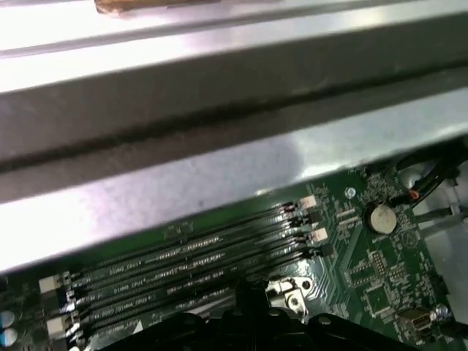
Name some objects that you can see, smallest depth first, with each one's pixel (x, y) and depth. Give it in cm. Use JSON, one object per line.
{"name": "silver metal bar", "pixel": [34, 229], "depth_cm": 3.0}
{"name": "silver metal bracket", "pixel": [291, 293], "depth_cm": 17.8}
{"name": "green circuit board", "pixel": [368, 278], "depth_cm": 19.4}
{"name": "black cable", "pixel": [426, 186], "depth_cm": 22.5}

